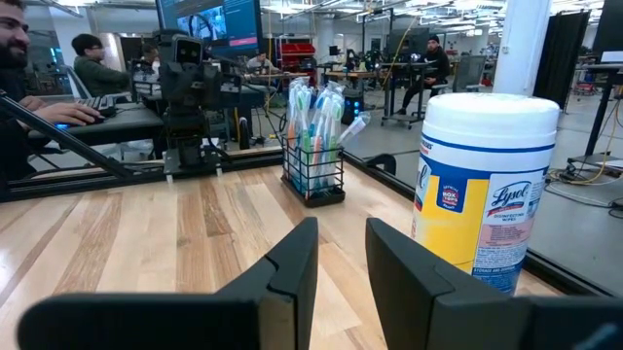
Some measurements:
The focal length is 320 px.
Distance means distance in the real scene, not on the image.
Give an estimate of the distance between pixel (x=458, y=196) and pixel (x=590, y=189). No need to be exact. Reply in plain English.
The segment joining pixel (x=458, y=196) and pixel (x=590, y=189) has a length of 342 cm.
Need depth of pixel (x=590, y=189) from the camera. No need to be exact. Reply in plain English.
In this image, the depth of pixel (x=590, y=189) is roughly 276 cm.
which is nearer, pixel (x=458, y=196) or pixel (x=217, y=188)
Reply in plain English.
From the camera's viewpoint, the closer of pixel (x=458, y=196) and pixel (x=217, y=188) is pixel (x=458, y=196).
